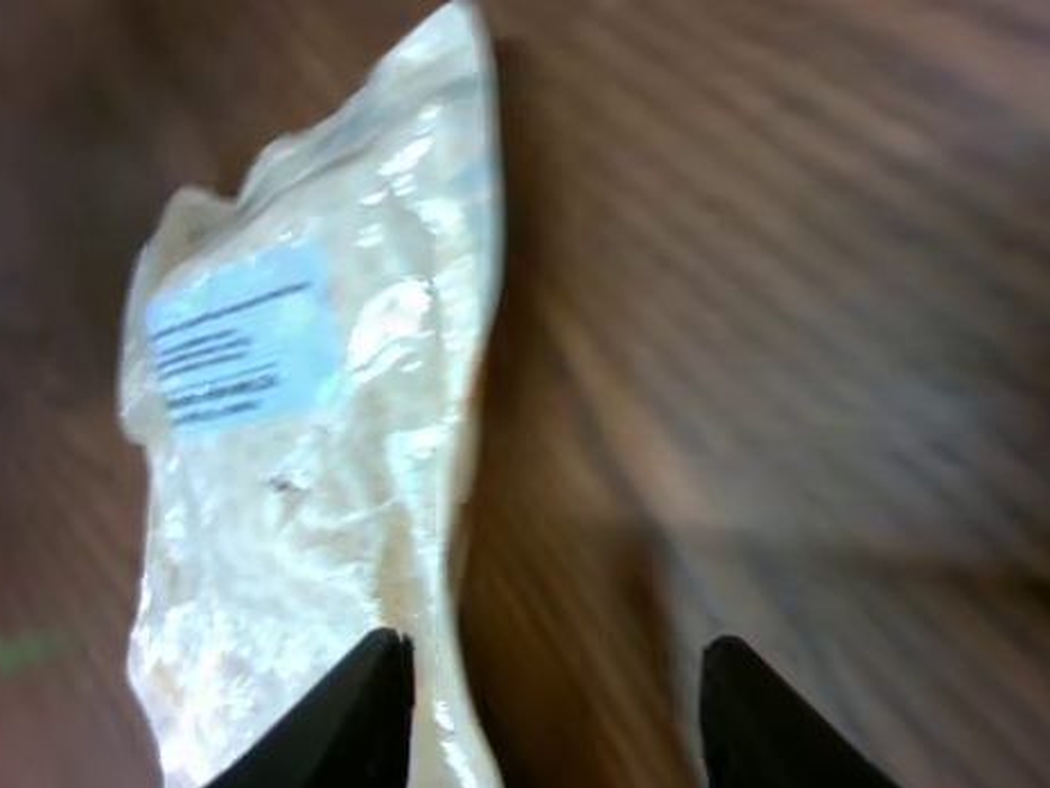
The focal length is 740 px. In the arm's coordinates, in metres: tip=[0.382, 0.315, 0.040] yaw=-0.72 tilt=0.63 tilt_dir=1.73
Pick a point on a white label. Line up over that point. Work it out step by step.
White label: pixel (242, 328)
Going straight down, the gripper lands at: (699, 582)
Offset right in the image ≈ -0.090 m
Offset up in the image ≈ 0.048 m
Image right, in the arm's axes = (cos(yaw), sin(yaw)) = (cos(-0.72), sin(-0.72)) = (0.752, -0.659)
Image up, in the arm's axes = (-sin(yaw), cos(yaw)) = (0.659, 0.752)
Move = offset right × image right + offset up × image up = -0.090 × (0.752, -0.659) + 0.048 × (0.659, 0.752) = (-0.036, 0.095) m
Target = tip + move = (0.382, 0.315) + (-0.036, 0.095) = (0.346, 0.410) m
Length of the move = √((-0.036)² + 0.095²) = 0.102 m
Lined up before moving (within 0.02 m)? 0.102 ≥ 0.02, so no
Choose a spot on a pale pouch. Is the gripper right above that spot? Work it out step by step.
Pale pouch: pixel (317, 283)
Going straight down, the gripper lands at: (699, 582)
Offset right in the image ≈ -0.070 m
Offset up in the image ≈ 0.057 m
Image right, in the arm's axes = (cos(yaw), sin(yaw)) = (cos(-0.72), sin(-0.72)) = (0.752, -0.659)
Image up, in the arm's axes = (-sin(yaw), cos(yaw)) = (0.659, 0.752)
Move = offset right × image right + offset up × image up = -0.070 × (0.752, -0.659) + 0.057 × (0.659, 0.752) = (-0.015, 0.089) m
Target = tip + move = (0.382, 0.315) + (-0.015, 0.089) = (0.367, 0.404) m
Length of the move = √((-0.015)² + 0.089²) = 0.090 m
Lined up (within 0.02 m)? 0.090 ≥ 0.02, so no
